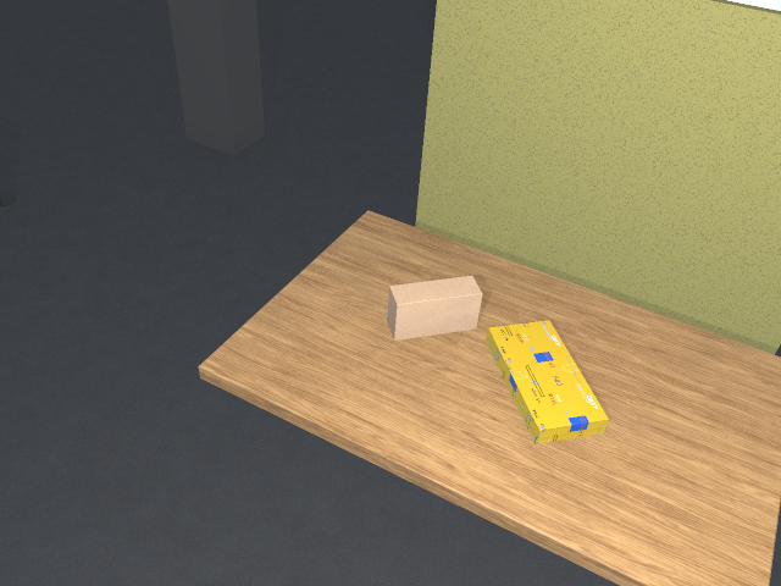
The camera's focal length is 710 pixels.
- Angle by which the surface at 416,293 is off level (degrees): 0
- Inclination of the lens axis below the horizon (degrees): 40
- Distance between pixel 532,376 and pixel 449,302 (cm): 17.5
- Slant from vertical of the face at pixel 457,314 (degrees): 0
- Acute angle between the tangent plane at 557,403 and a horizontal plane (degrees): 0
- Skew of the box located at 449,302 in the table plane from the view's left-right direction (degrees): 15
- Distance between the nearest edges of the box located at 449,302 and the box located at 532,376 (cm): 3.3
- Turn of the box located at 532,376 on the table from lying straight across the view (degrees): 77
